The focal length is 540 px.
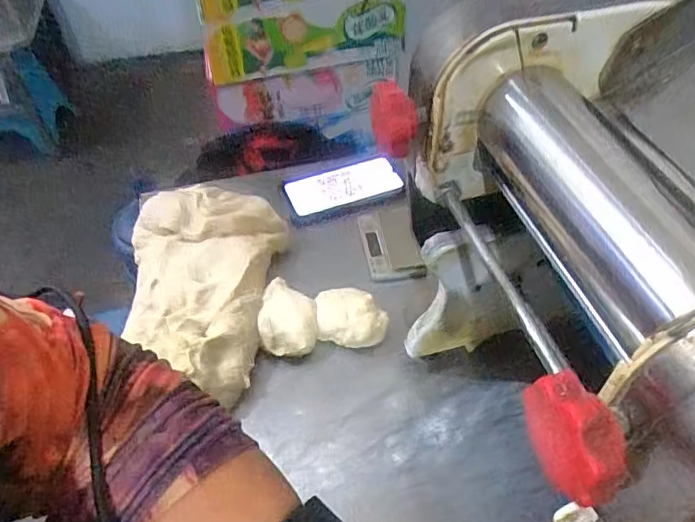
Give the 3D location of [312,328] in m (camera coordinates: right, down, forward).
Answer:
(-0.037, 0.071, 0.572)

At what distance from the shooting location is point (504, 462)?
503 millimetres

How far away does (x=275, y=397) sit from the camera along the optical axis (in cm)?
55.3

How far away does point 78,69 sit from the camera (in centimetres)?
184.8

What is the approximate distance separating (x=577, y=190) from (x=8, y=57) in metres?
2.014

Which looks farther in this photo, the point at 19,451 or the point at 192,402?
the point at 192,402

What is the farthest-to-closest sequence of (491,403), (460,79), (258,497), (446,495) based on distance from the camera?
(491,403), (446,495), (460,79), (258,497)

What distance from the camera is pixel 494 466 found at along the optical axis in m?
0.502

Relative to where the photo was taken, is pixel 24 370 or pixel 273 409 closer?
pixel 24 370

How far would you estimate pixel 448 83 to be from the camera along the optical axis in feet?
1.045

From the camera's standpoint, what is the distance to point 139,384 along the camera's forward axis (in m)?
0.284

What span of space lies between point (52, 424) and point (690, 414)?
25.7 centimetres

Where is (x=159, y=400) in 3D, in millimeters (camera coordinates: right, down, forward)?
(-98, 73, 282)

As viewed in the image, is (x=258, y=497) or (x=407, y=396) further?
(x=407, y=396)

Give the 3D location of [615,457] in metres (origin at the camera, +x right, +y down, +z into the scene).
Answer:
(0.088, 0.065, 0.179)

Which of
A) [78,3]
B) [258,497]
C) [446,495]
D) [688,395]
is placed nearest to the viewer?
[688,395]

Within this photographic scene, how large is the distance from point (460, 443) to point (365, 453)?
0.300 feet

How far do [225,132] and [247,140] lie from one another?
45 millimetres

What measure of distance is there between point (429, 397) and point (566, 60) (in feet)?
1.139

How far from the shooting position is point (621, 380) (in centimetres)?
20.4

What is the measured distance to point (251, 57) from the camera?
3.322 ft

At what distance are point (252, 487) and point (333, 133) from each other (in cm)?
90.7

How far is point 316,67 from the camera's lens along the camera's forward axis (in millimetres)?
1065
